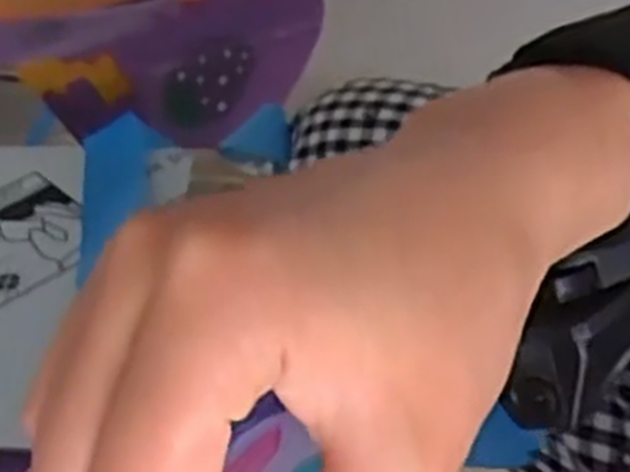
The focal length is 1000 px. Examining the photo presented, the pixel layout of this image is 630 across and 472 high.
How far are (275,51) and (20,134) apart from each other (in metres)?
0.332

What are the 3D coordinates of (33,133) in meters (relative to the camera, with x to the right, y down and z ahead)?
(-0.305, -0.112, 1.066)

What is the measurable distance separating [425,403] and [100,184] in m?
0.467

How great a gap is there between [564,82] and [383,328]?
9.4 cm

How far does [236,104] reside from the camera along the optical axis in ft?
2.959

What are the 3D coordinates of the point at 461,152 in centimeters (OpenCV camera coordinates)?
(3.0, -1.7, 20.9)

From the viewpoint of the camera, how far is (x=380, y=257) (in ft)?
0.576

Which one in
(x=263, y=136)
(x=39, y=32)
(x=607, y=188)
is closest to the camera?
(x=607, y=188)

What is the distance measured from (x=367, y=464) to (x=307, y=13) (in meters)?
0.804

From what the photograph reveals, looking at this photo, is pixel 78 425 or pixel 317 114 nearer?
pixel 78 425

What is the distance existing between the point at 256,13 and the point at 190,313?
0.799 metres

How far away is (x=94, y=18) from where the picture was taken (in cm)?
90.5

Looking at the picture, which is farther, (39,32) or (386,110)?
(39,32)

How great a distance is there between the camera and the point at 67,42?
0.866m

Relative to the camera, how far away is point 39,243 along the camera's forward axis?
56.8 centimetres

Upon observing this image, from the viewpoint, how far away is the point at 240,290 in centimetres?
15.6

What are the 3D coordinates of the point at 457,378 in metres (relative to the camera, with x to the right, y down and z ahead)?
(0.025, 0.026, 0.181)

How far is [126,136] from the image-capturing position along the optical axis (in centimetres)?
63.6

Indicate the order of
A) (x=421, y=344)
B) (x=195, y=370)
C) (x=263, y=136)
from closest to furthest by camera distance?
(x=195, y=370) → (x=421, y=344) → (x=263, y=136)

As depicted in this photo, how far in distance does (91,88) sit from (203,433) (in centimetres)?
69.5

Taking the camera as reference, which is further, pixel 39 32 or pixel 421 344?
pixel 39 32

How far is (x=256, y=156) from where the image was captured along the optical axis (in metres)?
0.650

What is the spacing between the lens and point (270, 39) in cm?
91.4
